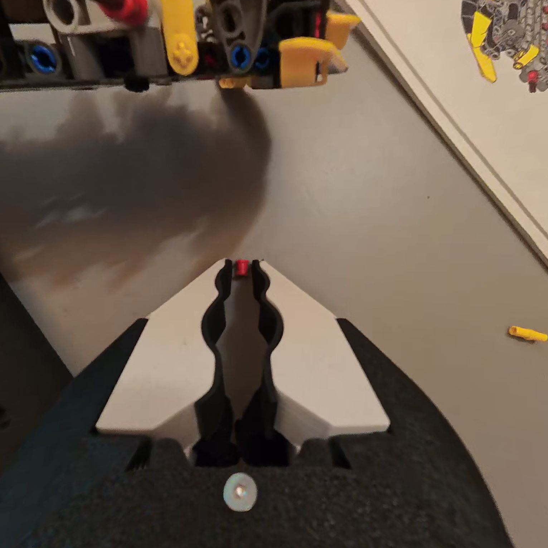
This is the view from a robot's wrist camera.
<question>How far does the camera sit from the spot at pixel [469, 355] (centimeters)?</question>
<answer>around 16.4 centimeters</answer>
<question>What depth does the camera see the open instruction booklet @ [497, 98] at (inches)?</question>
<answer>around 6.8 inches</answer>
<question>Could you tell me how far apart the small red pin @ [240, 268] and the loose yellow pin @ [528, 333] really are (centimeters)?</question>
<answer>around 15.5 centimeters</answer>
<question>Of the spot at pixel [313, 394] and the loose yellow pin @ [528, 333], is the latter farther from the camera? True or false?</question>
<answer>true</answer>
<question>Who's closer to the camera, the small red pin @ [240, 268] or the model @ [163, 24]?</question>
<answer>the model</answer>
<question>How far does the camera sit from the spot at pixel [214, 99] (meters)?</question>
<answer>around 0.158 meters</answer>
